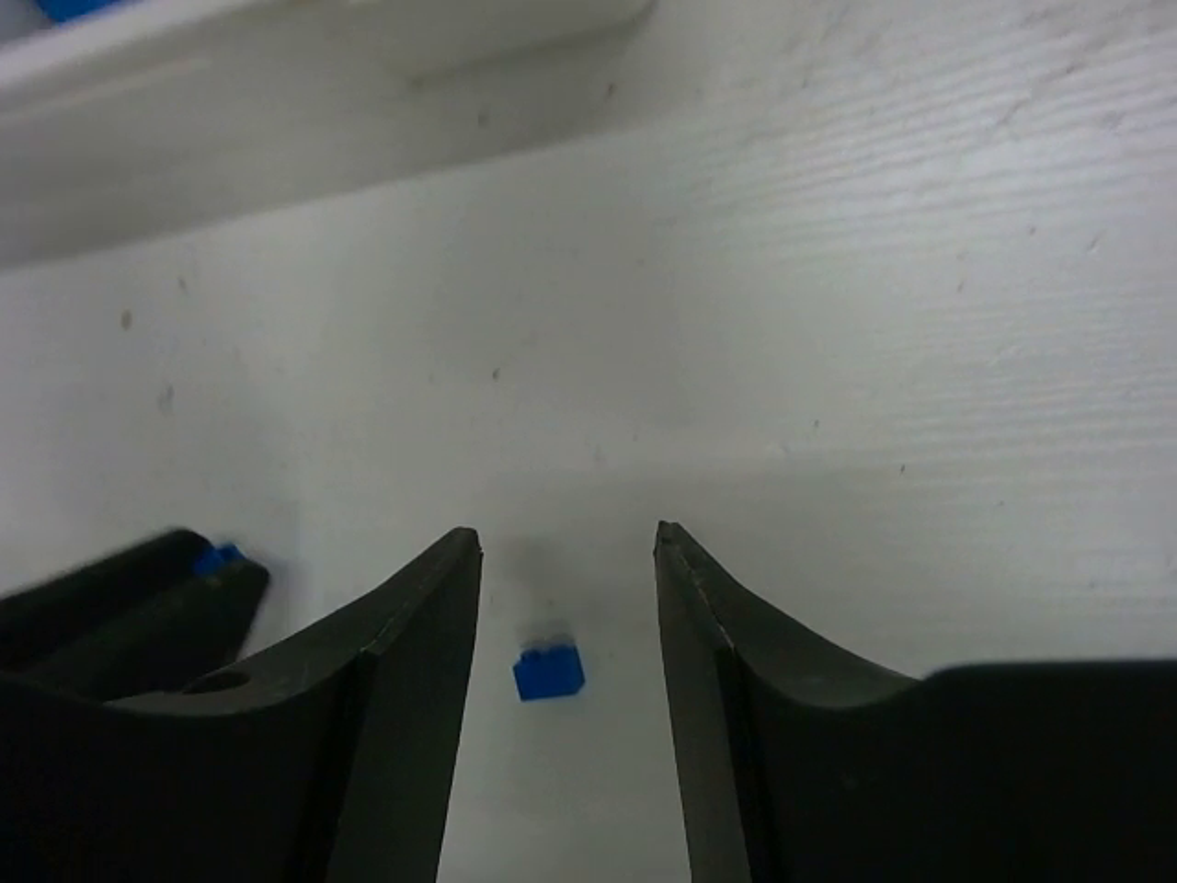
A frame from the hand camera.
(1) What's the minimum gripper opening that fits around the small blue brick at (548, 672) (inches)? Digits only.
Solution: 0.5
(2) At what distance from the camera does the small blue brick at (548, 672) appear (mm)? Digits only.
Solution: 183
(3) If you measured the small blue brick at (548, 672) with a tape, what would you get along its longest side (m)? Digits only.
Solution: 0.017
